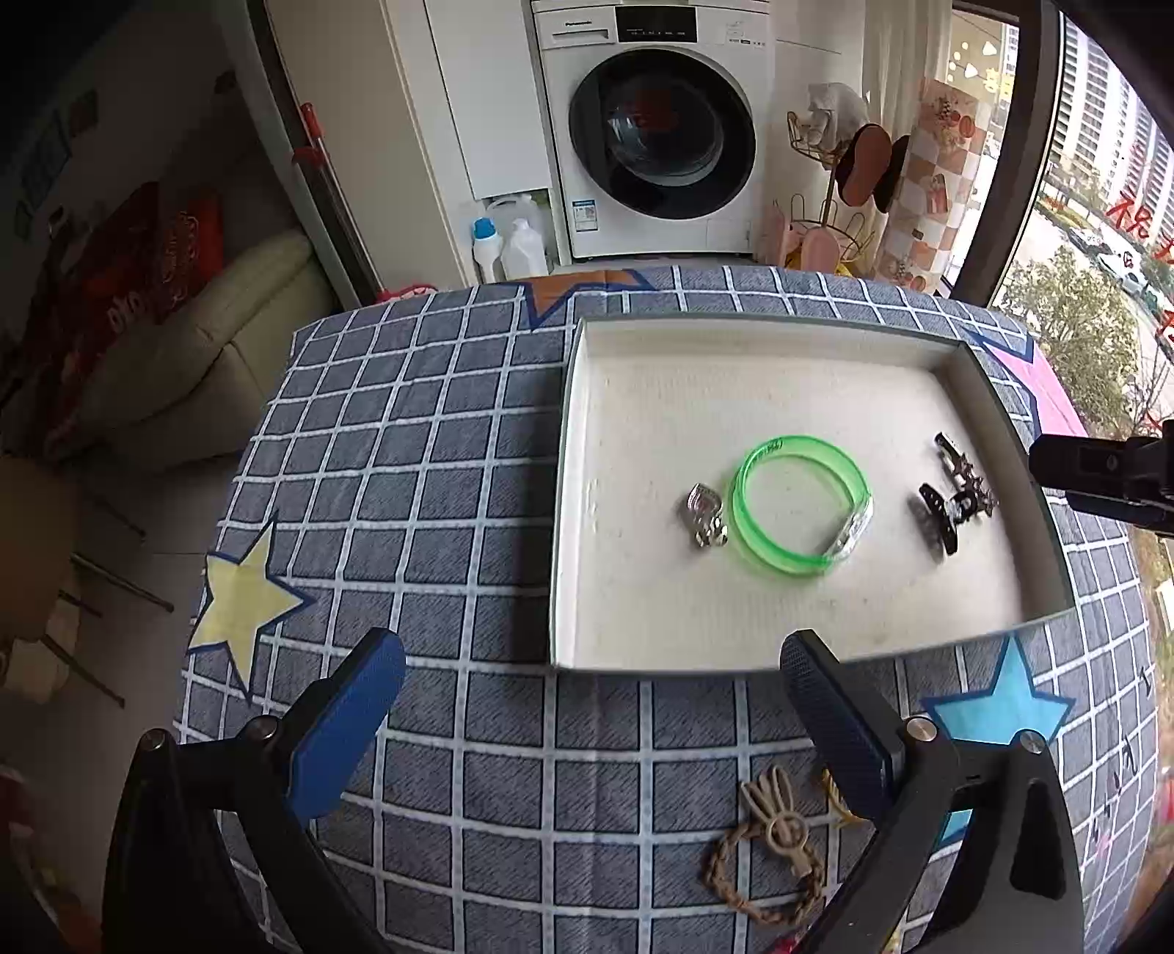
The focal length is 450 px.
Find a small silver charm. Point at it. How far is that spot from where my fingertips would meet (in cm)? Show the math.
Where the fingertips would meet: at (590, 619), depth ≈ 13.1 cm
Small silver charm: at (703, 505), depth ≈ 22.1 cm
Forward = object depth - fingertip depth = 22.1 - 13.1 = 9.0 cm
Right of the fingertips ≈ 5.6 cm
Down from the fingertips ≈ -3.3 cm
Straight-line distance = √(forward² + right² + down²) = √(9.0² + 5.6² + (-3.3)²) = 11.1 cm
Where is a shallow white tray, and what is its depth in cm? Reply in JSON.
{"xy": [670, 402], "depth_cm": 26.6}
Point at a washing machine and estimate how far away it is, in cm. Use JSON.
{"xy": [654, 137], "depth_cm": 84.7}
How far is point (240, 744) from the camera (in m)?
0.055
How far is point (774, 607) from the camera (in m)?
0.198
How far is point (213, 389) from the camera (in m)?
0.725
